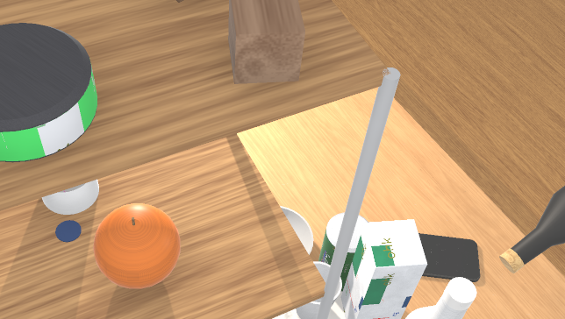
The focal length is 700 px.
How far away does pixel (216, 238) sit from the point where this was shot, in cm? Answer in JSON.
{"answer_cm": 72.3}
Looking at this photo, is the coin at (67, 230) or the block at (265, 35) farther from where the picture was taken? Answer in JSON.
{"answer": "coin"}
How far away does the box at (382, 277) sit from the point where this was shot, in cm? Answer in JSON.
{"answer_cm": 86.2}
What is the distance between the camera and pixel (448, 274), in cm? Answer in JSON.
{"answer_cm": 106.9}
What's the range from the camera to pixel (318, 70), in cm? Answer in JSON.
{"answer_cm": 45.8}
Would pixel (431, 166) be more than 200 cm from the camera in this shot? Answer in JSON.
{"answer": false}
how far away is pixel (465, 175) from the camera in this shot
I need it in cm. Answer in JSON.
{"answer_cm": 120.4}
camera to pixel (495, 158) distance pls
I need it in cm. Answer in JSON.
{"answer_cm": 230.6}
